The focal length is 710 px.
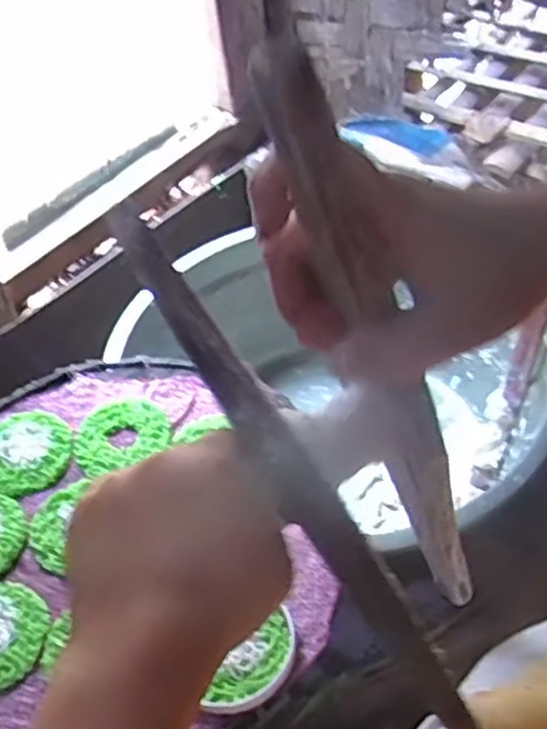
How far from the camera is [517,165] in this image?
0.935m

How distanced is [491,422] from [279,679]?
0.365 m

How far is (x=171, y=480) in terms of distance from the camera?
0.862 ft

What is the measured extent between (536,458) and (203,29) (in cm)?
71.4

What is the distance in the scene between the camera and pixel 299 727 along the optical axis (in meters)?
0.551

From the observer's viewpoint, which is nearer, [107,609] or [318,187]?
[318,187]

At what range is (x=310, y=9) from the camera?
0.931m

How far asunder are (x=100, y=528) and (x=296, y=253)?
122 mm

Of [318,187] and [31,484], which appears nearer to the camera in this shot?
[318,187]

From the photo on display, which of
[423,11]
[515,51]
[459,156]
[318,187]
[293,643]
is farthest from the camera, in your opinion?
[515,51]

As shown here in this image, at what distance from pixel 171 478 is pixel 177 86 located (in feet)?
2.985

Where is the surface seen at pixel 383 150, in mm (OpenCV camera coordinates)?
(150, -289, 978)

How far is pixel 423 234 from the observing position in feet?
0.794

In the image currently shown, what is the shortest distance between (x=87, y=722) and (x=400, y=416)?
152 millimetres

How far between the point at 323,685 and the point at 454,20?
28.55 inches

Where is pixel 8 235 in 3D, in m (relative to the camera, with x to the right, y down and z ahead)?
(-0.313, -0.152, 0.848)

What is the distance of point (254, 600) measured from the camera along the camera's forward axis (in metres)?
0.263

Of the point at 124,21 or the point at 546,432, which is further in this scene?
the point at 124,21

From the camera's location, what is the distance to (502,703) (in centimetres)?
31.7

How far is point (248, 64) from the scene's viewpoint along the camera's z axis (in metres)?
0.977

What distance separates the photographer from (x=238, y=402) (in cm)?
27.8

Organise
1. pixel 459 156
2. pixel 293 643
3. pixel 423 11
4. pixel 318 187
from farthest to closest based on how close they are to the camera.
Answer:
pixel 459 156, pixel 423 11, pixel 293 643, pixel 318 187

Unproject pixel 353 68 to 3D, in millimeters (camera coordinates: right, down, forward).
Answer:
(106, -394, 965)
